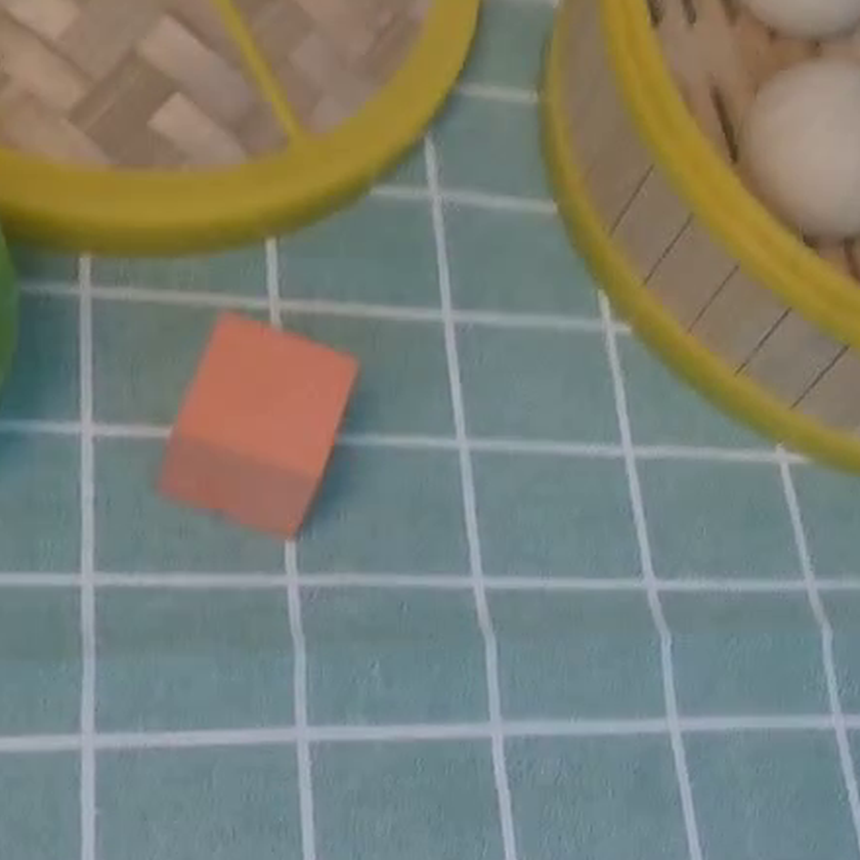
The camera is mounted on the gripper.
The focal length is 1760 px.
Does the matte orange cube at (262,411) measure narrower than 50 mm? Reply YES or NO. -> YES
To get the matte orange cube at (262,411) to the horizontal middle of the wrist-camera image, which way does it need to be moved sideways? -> right
